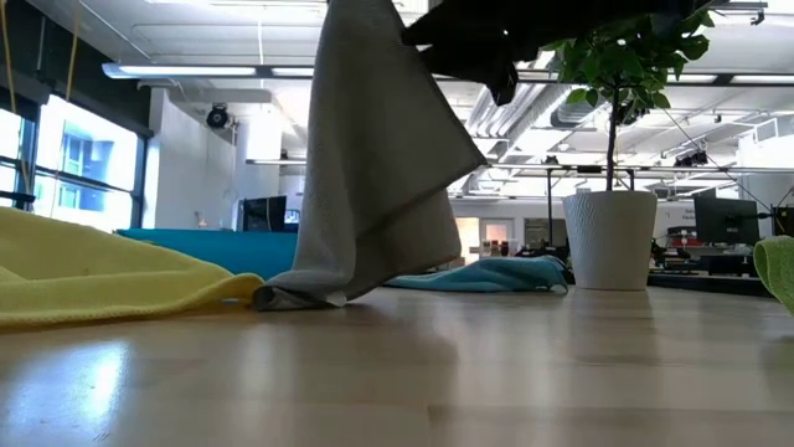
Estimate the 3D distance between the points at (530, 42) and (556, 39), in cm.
2.4
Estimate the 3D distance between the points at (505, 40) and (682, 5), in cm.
12.7
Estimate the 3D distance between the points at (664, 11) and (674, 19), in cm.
1.2
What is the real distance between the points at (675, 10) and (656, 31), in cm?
2.7
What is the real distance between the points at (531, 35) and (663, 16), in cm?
10.9
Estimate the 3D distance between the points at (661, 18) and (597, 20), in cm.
5.5
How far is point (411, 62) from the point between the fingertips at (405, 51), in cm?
1.4
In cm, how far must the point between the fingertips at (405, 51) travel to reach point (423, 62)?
2.0
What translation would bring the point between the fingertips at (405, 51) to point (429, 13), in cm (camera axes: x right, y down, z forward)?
1.8, -1.9, -2.4
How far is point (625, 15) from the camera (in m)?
0.316
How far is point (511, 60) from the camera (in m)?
0.377
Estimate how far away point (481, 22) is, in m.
0.286
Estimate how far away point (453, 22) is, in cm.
29.8
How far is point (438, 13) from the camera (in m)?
0.305
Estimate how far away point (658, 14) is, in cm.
32.2
